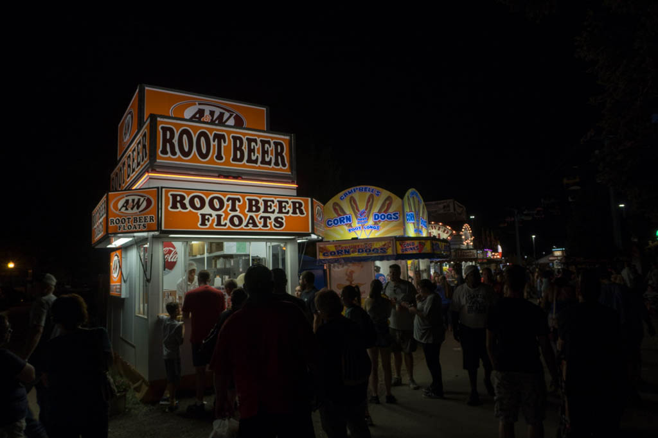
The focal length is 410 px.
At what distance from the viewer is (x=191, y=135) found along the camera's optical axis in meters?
8.36

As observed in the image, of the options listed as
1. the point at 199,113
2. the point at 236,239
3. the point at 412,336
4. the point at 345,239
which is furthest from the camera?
the point at 345,239

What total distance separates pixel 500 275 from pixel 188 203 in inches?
541

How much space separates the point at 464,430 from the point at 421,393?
1582mm

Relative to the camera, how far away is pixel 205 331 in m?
6.47

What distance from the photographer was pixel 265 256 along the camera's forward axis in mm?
9484

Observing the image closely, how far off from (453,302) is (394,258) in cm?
649

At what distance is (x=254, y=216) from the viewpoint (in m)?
8.00

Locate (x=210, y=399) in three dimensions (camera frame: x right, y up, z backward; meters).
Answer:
(-1.93, -2.94, -6.65)

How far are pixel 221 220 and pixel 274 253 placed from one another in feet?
7.95

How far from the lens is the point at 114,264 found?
1030 centimetres

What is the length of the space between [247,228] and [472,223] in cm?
4981

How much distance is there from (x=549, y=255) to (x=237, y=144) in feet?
162

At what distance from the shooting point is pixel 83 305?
3.51 meters

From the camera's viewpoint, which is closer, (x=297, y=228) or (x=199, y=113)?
(x=297, y=228)

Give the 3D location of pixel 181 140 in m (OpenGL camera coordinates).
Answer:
(-2.97, 1.57, -8.23)

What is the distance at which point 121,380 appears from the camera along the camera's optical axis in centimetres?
751

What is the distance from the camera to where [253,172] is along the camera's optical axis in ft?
29.8

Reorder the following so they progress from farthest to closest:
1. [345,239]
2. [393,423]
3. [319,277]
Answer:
[319,277] → [345,239] → [393,423]

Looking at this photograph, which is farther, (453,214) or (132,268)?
(453,214)

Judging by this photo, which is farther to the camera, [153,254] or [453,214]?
[453,214]

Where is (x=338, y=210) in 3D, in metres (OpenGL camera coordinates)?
(0.34, 0.32, -14.90)

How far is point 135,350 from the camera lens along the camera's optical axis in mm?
8102
